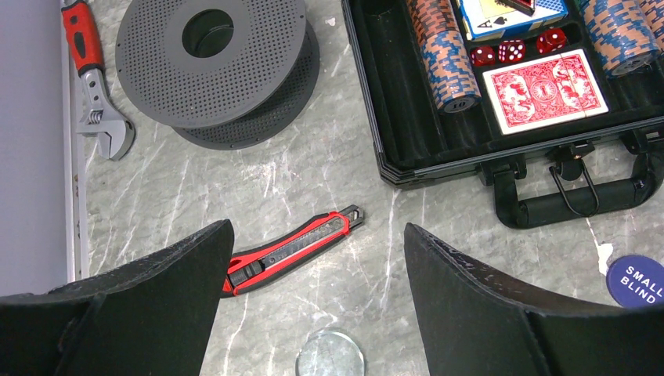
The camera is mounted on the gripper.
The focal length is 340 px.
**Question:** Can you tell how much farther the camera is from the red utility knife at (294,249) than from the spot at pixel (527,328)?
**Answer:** Approx. 26.7 centimetres.

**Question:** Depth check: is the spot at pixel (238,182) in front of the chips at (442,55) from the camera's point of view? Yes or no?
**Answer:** No.

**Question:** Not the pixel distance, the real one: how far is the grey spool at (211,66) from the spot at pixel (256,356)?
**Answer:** Approx. 28.0 centimetres.

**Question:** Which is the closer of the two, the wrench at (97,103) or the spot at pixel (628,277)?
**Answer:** The spot at pixel (628,277).

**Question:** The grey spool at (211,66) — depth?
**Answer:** Approx. 31.9 centimetres.

